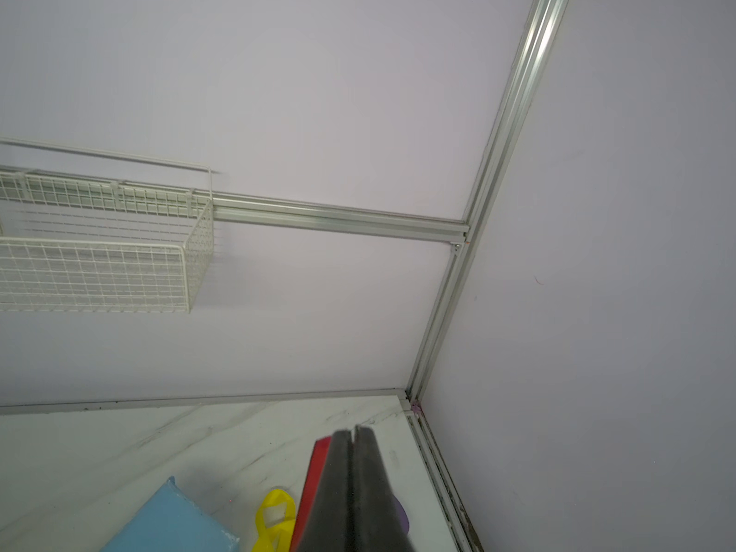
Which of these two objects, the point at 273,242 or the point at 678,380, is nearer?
the point at 678,380

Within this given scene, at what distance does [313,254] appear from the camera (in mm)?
547

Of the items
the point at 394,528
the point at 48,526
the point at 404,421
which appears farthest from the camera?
the point at 404,421

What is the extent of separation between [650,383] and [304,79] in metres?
0.519

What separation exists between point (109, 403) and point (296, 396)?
1.165ft

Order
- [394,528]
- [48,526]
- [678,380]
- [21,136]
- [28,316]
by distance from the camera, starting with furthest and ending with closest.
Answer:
1. [28,316]
2. [48,526]
3. [21,136]
4. [678,380]
5. [394,528]

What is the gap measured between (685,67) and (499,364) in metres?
0.399

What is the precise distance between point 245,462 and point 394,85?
61.7cm

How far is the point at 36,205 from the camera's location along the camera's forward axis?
1.275ft

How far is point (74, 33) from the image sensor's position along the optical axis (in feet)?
1.086

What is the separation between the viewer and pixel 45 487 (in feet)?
1.424

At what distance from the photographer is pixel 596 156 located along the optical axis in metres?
0.389

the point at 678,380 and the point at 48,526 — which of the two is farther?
the point at 48,526

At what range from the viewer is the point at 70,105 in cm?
36.0

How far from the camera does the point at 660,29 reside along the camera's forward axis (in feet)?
1.083

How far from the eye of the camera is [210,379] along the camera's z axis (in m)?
0.620

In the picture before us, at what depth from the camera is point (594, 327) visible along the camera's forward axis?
389 millimetres

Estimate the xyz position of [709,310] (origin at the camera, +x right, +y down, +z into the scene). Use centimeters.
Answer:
(30.1, 2.8, 29.5)

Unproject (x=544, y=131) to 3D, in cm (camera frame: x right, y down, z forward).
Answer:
(25.0, -19.3, 45.7)

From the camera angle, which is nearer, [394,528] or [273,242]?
[394,528]

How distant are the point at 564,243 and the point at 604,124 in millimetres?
136

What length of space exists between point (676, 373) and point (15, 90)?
2.528 feet

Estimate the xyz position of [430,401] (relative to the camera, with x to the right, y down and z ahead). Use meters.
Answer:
(0.141, 0.268, 0.734)
